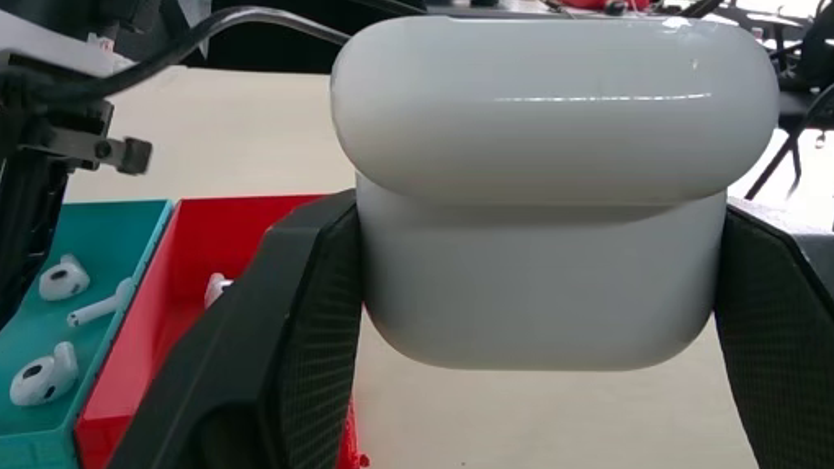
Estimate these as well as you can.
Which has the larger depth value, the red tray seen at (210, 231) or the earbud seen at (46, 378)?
The red tray

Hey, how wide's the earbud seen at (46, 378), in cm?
About 1.8 cm

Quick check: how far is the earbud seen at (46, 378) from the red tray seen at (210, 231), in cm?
About 10.2 cm

